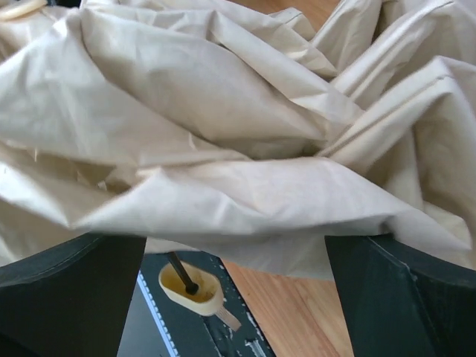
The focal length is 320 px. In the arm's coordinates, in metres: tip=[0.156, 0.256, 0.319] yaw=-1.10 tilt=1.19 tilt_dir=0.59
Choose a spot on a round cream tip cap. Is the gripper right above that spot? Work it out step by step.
Round cream tip cap: pixel (1, 16)
Where the gripper would land: (225, 215)
Gap right in the picture ≈ -0.060 m
Gap up in the picture ≈ 0.062 m
Picture right, in the arm's axes = (cos(yaw), sin(yaw)) = (cos(-1.10), sin(-1.10)) = (0.454, -0.891)
Picture up, in the arm's axes = (-sin(yaw), cos(yaw)) = (0.891, 0.454)
Move = gap right × picture right + gap up × picture up = -0.060 × (0.454, -0.891) + 0.062 × (0.891, 0.454) = (0.028, 0.082) m
Goal = tip + move = (0.156, 0.256) + (0.028, 0.082) = (0.184, 0.338) m
Length of the move = √(0.028² + 0.082²) = 0.087 m
Lined up (within 0.02 m)? 0.087 ≥ 0.02, so no
